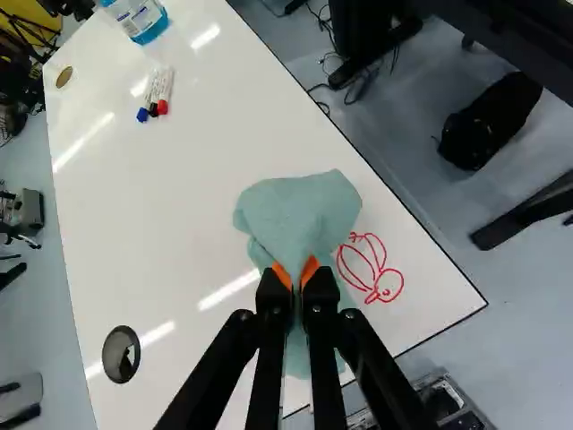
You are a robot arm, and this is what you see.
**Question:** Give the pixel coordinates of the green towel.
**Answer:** (299, 210)

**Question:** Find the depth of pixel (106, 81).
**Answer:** 550mm

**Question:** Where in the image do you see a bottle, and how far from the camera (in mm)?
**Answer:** (137, 17), 479mm

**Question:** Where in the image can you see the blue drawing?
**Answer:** No blue drawing in view, so I can't say.

